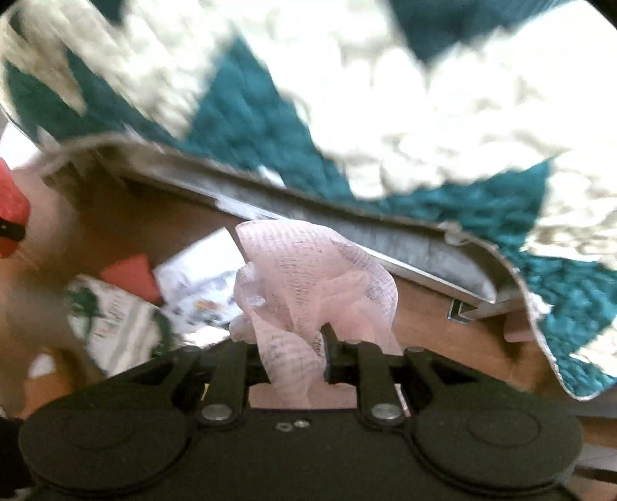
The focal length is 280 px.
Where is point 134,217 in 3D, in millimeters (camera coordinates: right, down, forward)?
(-277, -72, 410)

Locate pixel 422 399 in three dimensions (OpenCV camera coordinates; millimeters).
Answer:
(33, 38, 68)

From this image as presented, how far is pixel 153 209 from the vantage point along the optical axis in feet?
1.354

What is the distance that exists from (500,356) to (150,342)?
19.62 inches

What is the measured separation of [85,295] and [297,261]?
35.3cm

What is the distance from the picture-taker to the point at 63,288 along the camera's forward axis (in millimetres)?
374

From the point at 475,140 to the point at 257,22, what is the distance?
0.335 feet

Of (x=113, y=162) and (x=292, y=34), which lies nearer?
(x=292, y=34)

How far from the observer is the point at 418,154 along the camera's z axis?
0.123 metres

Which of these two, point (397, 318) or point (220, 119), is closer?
point (220, 119)

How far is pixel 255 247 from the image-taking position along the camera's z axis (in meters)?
0.134

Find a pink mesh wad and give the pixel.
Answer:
(312,281)

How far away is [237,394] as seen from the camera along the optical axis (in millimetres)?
64

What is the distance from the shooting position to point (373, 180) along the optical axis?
0.156 meters

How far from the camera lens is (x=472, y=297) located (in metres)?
0.294

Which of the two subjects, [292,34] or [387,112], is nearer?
[292,34]

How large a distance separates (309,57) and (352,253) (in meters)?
0.094

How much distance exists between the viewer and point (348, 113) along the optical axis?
0.116 meters
